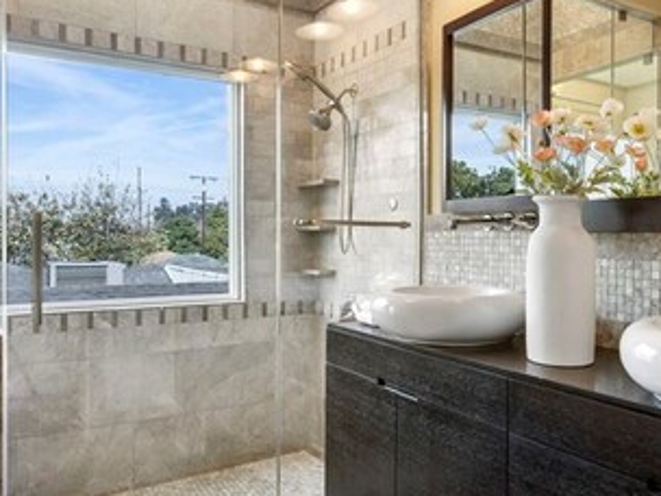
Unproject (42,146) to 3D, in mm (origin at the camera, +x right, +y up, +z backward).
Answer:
(-1171, 415, -2485)

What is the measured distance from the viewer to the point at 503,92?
2009 millimetres

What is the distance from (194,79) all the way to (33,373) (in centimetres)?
144

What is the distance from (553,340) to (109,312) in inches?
78.1

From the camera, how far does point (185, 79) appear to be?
274 centimetres

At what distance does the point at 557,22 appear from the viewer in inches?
70.1

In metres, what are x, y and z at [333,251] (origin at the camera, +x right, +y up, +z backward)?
(0.03, -0.02, -2.78)

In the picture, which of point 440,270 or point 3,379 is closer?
point 3,379

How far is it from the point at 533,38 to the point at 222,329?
1.85 m

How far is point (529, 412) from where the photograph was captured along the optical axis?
4.07 ft

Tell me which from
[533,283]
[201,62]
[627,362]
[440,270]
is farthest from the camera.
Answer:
[201,62]

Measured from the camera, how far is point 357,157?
2.73 m

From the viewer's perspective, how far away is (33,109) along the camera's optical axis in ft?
8.08

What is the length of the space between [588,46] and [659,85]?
0.30m

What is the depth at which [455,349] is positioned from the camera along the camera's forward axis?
157cm

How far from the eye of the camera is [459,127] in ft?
7.20

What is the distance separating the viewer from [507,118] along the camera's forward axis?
199 centimetres

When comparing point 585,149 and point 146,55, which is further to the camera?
point 146,55

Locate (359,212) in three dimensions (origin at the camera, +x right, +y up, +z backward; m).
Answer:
(0.15, 0.17, -2.70)

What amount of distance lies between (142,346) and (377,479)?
140cm

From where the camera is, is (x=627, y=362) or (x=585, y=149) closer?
(x=627, y=362)

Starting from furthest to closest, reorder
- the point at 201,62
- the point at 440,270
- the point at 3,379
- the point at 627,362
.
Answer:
the point at 201,62 → the point at 440,270 → the point at 3,379 → the point at 627,362

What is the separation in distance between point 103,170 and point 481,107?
64.2 inches
